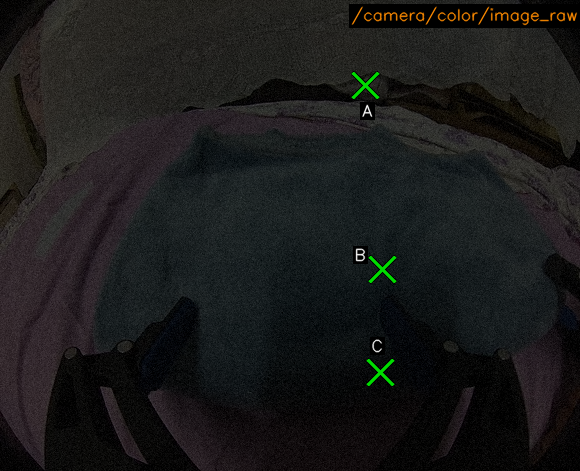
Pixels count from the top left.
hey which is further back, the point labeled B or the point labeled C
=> point labeled B
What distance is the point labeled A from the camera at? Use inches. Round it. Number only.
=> 15
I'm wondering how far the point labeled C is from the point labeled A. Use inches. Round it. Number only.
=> 20
